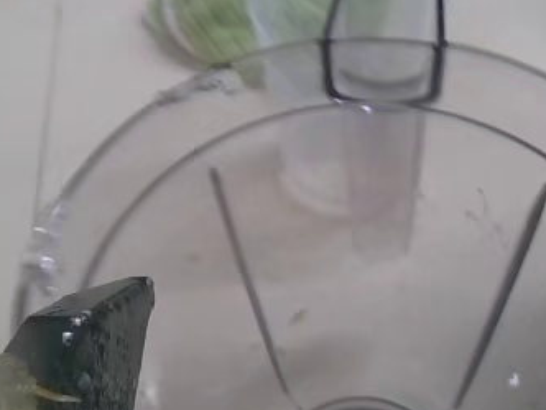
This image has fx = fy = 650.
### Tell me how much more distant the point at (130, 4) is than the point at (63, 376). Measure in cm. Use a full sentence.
Subtracting the depth of the point at (63, 376) from that of the point at (130, 4) gives 43.2 cm.

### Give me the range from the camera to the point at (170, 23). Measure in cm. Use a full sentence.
Measured from the camera, the point at (170, 23) is 47.3 cm away.

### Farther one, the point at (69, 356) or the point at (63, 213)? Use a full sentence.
For the point at (69, 356) versus the point at (63, 213), the deeper object is the point at (63, 213).

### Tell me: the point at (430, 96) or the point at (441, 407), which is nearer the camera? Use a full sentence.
Out of the point at (430, 96) and the point at (441, 407), closest to the camera is the point at (430, 96).

